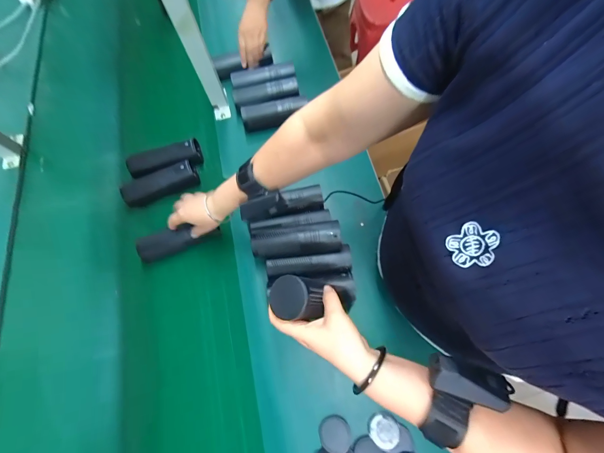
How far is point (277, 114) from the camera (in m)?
0.663
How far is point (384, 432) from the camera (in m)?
0.464
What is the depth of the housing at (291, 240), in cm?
52.6
